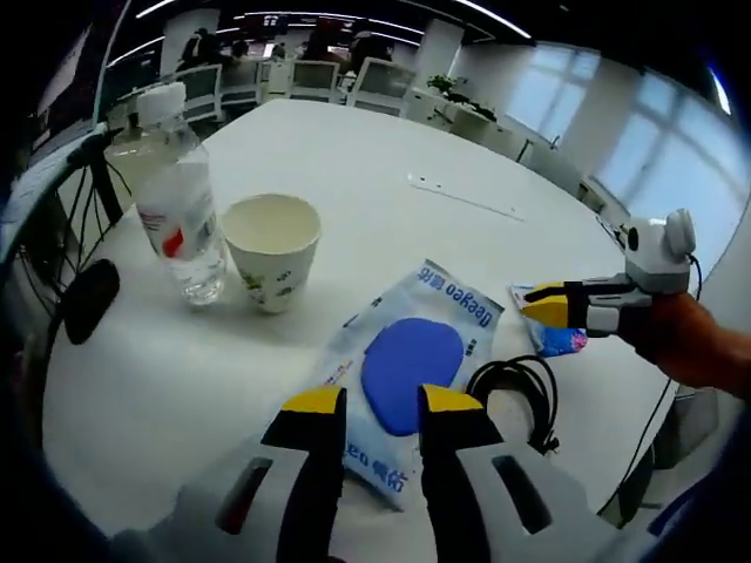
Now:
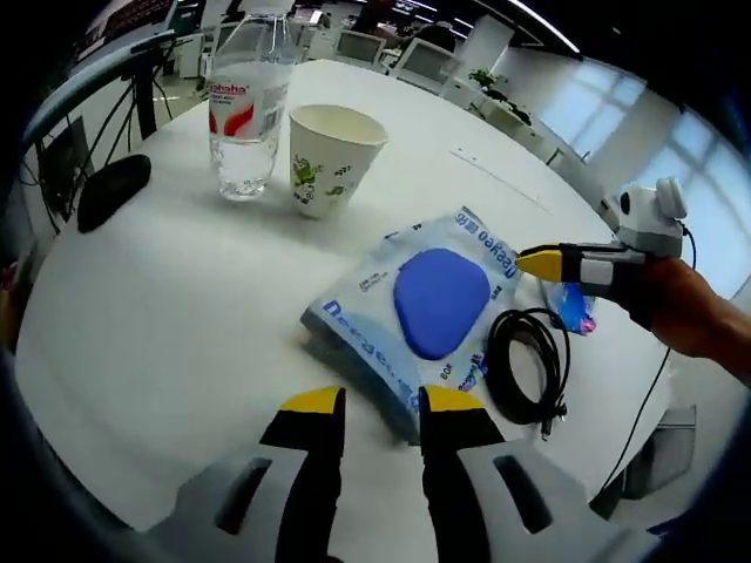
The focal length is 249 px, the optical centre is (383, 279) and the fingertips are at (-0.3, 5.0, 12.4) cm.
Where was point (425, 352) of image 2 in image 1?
[397, 429]
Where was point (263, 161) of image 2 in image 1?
[213, 264]
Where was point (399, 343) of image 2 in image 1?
[371, 426]
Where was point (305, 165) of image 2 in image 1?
[248, 275]
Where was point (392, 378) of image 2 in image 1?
[365, 468]
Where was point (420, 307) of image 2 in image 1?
[390, 386]
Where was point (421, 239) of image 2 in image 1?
[384, 313]
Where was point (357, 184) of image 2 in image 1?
[306, 277]
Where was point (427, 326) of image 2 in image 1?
[398, 403]
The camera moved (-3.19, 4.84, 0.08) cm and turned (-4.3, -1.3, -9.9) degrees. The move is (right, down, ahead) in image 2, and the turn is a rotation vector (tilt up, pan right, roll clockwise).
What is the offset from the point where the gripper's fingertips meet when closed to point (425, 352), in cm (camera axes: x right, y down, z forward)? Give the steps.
Match in image 1: (397, 429)
Lens distortion: too large to triangulate
Depth by eye ≈ 15.9 cm
Right of the camera ≈ 2.8 cm
Down from the camera ≈ 4.8 cm
Offset = (right, down, depth) − fingertips = (2.8, 4.8, 15.9) − (-0.3, 5.0, 12.4) = (3.1, -0.2, 3.5) cm
Between the fingers? no
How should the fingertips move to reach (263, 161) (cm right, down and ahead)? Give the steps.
Match in image 1: (213, 264)
Lens distortion: too large to triangulate
Depth by eye ≈ 16.1 cm
Right of the camera ≈ -9.3 cm
Down from the camera ≈ -9.2 cm
Offset = (right, down, depth) − fingertips = (-9.3, -9.2, 16.1) − (-0.3, 5.0, 12.4) = (-9.0, -14.2, 3.7) cm
Between the fingers? no
